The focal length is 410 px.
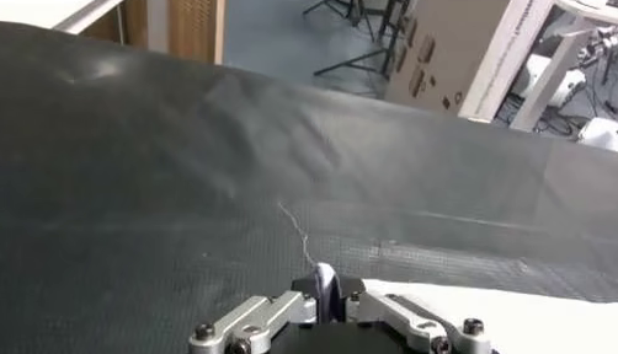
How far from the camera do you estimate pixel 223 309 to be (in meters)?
0.203

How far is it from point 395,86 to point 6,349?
1.760 meters

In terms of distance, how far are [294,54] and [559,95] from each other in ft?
5.446

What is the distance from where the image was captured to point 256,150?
30.9 cm

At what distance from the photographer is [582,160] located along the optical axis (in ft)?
1.325

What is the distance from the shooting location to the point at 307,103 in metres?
0.375

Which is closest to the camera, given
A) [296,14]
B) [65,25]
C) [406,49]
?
[65,25]

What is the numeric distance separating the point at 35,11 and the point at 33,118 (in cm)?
22.0

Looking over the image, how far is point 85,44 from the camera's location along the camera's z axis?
37.7 cm

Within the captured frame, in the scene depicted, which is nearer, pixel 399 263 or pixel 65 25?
pixel 399 263

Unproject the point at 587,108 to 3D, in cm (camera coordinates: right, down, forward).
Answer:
(189.7, -46.3, 272.8)

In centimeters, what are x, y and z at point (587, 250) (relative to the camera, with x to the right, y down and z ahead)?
(20.9, 5.5, 29.7)

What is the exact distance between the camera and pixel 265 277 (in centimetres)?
22.3

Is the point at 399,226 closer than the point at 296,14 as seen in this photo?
Yes

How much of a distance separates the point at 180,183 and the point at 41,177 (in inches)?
3.20

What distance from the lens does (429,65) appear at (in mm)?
1435

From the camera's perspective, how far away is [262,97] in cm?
36.9

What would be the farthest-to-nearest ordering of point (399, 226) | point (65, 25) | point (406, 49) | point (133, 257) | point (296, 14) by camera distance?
1. point (296, 14)
2. point (406, 49)
3. point (65, 25)
4. point (399, 226)
5. point (133, 257)

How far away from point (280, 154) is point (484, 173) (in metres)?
0.178

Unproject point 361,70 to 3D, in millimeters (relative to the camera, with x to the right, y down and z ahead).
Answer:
(318, -644, 2471)

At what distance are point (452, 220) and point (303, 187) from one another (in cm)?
11.1

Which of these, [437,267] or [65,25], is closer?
[437,267]

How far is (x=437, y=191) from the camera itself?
0.315 m
